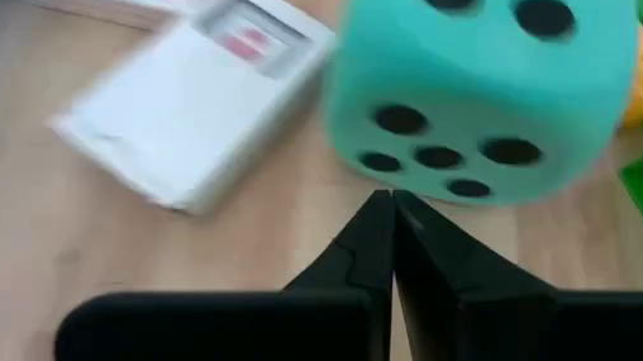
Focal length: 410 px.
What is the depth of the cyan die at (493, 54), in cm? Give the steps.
True size ≈ 7.7 cm
Opposite edges: (347, 12), (628, 94)
Size in pixels = √((628 - 347)² + (94 - 12)²) = 293 px
Depth = focal length · true size / size in pixels = 410 · 7.7 / 293 = 10.8 cm
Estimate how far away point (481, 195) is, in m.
0.151
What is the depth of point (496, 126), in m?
0.109
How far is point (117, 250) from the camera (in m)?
0.148
